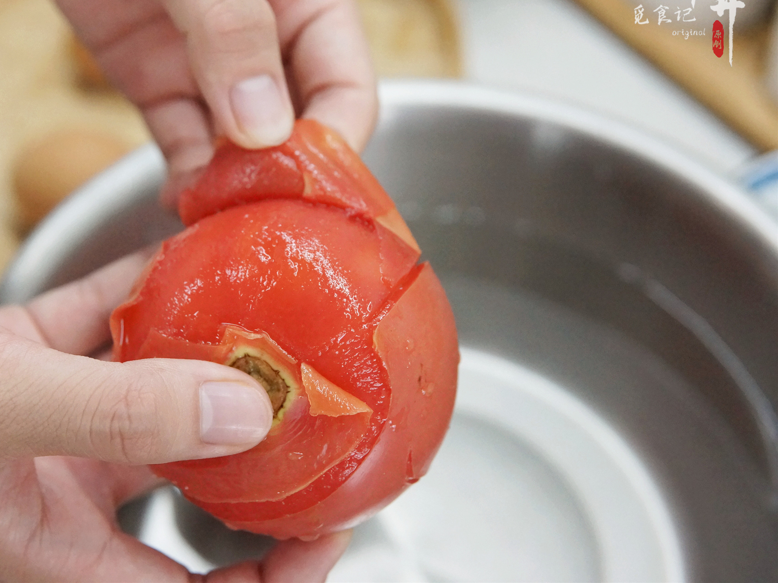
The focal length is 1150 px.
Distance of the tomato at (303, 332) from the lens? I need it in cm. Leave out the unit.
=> 26.4
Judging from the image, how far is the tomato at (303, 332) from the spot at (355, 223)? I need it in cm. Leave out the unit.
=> 3.5
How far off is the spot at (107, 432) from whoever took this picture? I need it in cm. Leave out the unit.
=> 24.6
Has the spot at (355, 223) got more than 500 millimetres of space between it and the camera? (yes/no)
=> no
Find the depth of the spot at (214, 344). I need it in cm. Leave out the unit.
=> 26.6
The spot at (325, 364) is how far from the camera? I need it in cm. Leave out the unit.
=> 26.4
